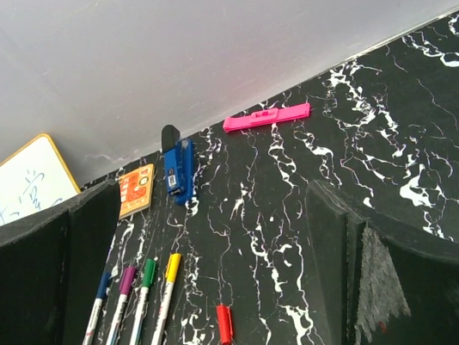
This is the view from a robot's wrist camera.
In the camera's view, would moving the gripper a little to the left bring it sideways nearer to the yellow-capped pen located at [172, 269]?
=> yes
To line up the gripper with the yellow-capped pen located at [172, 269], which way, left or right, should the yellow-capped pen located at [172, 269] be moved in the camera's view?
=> right
